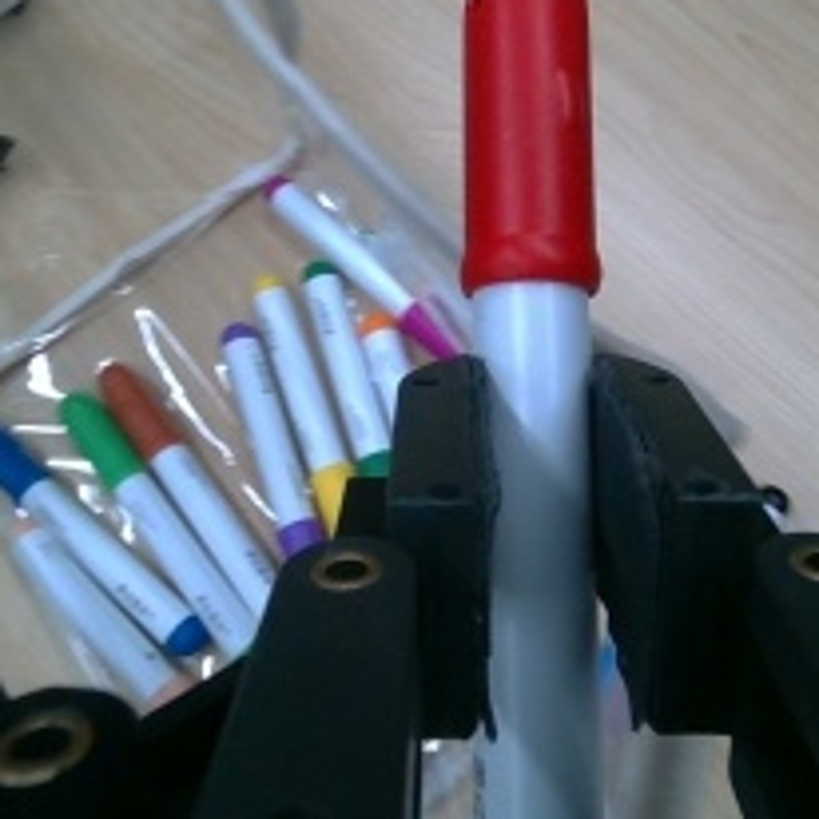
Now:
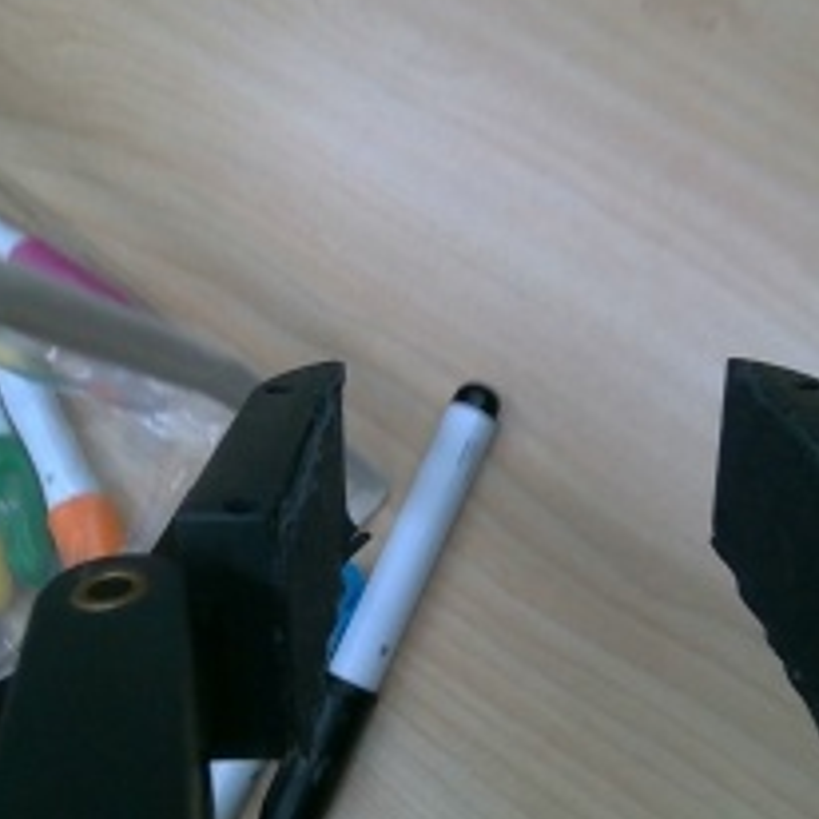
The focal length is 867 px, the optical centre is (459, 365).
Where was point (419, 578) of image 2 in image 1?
hidden
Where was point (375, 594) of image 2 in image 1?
hidden
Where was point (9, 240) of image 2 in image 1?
[406, 299]
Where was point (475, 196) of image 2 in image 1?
[778, 329]
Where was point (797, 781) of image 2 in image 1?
out of view
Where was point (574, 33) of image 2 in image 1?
out of view
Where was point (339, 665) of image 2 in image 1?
hidden
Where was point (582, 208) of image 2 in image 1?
out of view
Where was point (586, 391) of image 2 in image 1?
out of view
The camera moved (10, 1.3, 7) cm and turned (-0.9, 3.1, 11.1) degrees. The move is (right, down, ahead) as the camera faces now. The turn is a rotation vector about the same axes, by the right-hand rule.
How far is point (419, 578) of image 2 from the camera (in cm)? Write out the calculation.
Same point in image 1: hidden, so can't triangulate
Depth ≈ 23.7 cm
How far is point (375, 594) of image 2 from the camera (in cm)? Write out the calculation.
Same point in image 1: hidden, so can't triangulate
Depth ≈ 23.4 cm
